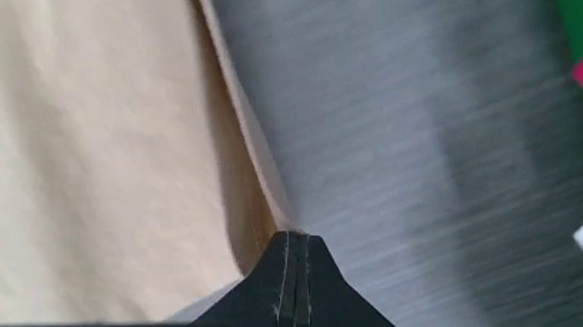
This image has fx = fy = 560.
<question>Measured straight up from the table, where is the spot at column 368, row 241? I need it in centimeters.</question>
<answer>0.0</answer>
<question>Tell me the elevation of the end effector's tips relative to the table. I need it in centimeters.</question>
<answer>7.0</answer>
